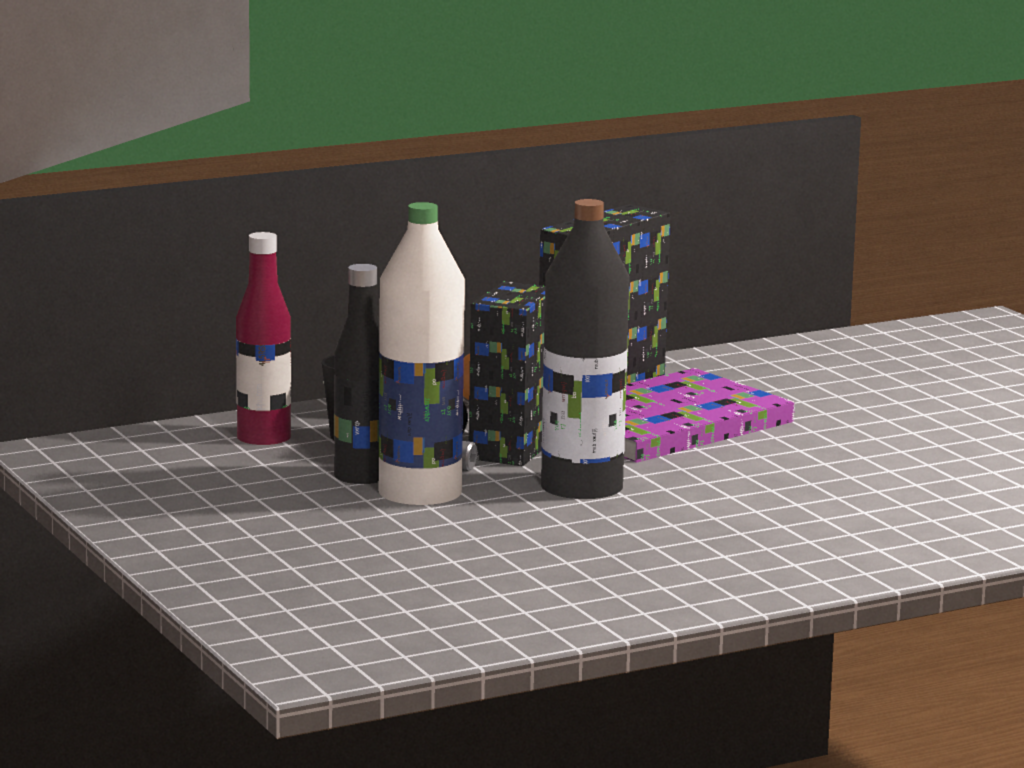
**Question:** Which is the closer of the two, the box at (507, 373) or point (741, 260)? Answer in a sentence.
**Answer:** From the camera's viewpoint, the closer of the box at (507, 373) and point (741, 260) is the box at (507, 373).

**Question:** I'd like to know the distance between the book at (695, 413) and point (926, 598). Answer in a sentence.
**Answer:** Measured in 3D, the distance from the book at (695, 413) to point (926, 598) is 0.52 m.

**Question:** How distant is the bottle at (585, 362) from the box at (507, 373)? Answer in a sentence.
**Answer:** A string stretched from the box at (507, 373) to the bottle at (585, 362) would measure 0.14 m.

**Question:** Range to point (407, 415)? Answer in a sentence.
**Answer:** Point (407, 415) appears at a camera distance of 3.19 m.

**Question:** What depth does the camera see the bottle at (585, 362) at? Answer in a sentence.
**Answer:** Along the camera's viewing axis, the bottle at (585, 362) is 3.20 m out.

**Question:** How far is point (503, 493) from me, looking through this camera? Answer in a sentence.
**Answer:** From the lens, point (503, 493) is about 3.26 m away.

